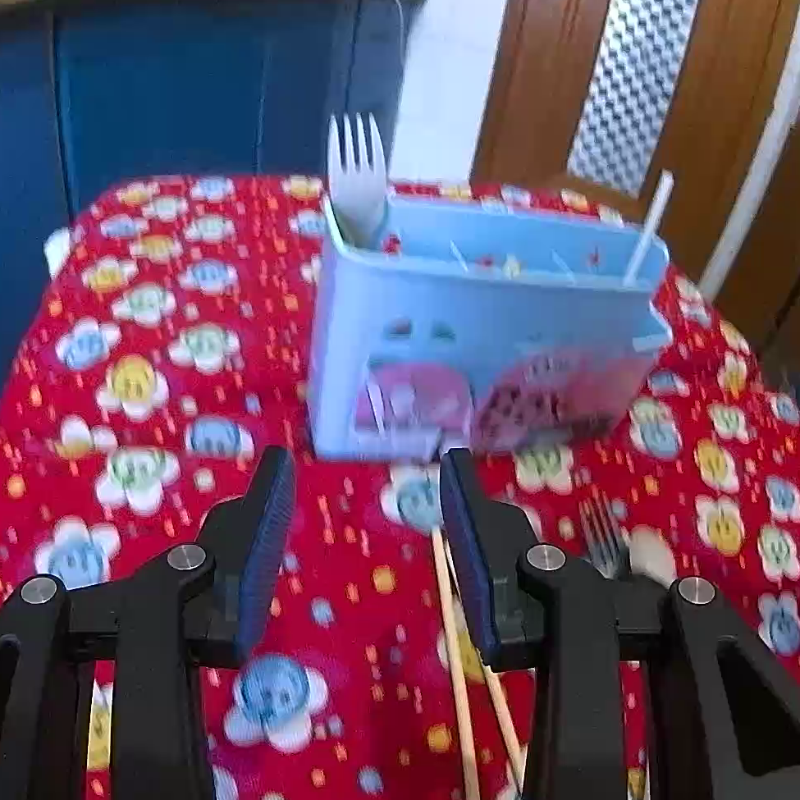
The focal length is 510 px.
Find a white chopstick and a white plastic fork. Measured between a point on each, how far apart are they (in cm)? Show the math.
White chopstick: at (648, 228), depth ≈ 26.1 cm
White plastic fork: at (355, 166), depth ≈ 21.4 cm
Offset in the image plane ≈ 16.8 cm
Depth offset = 26.1 − 21.4 = 4.7 cm
Total distance = √(offset in the image plane² + depth offset²) = √(16.8² + 4.7²) = 17.4 cm
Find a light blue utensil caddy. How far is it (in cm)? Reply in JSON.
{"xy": [486, 335], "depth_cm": 20.5}
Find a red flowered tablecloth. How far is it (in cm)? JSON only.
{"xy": [154, 392], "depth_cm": 26.0}
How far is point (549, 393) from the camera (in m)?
0.23
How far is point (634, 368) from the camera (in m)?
0.25
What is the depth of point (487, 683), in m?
0.16
